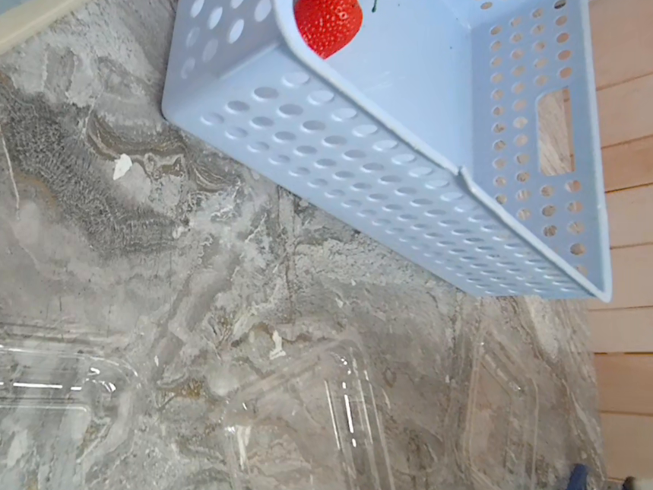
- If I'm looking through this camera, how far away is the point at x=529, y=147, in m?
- The point at x=529, y=147 sits about 0.459m away.
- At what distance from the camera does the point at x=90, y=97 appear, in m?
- The depth is 0.193m.
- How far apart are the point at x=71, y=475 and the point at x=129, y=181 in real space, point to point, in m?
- The distance is about 0.111m.
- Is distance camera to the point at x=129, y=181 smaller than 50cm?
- yes
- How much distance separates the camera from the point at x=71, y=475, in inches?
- Maybe 6.6in.
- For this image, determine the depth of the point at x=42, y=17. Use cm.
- I'd estimate 16.7cm.
